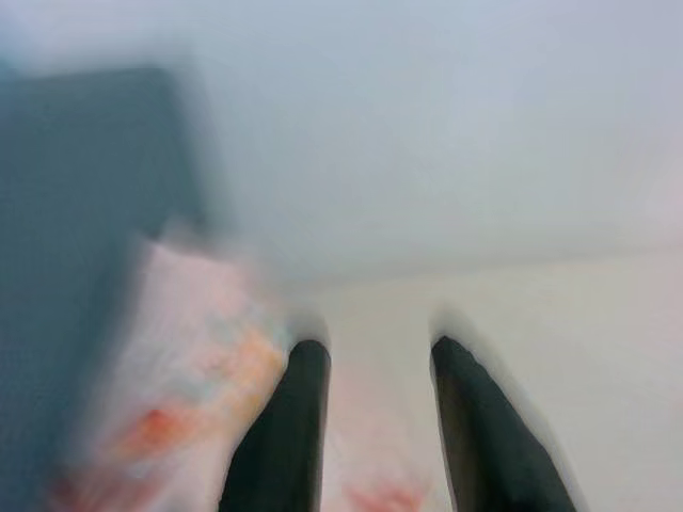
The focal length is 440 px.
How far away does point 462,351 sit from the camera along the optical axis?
93mm

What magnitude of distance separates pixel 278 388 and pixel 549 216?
84.2 centimetres

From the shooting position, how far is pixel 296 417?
7.5 centimetres

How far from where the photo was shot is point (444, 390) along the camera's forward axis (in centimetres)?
8.8

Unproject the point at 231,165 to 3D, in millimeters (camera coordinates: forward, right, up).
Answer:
(775, -207, 162)

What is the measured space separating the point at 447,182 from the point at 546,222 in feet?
0.689

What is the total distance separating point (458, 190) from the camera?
800 millimetres

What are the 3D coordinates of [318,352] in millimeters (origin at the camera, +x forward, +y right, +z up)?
(95, -7, -20)

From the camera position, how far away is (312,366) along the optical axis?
88mm

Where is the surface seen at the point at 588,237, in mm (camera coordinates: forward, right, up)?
(856, 461, 40)

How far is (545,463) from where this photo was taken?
0.067 meters

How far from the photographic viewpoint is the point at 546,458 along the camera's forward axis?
6.8 cm

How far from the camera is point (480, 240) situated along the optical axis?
86.8cm

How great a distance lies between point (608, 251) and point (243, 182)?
2.250 feet

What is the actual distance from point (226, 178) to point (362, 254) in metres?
0.286

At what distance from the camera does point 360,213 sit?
830 millimetres
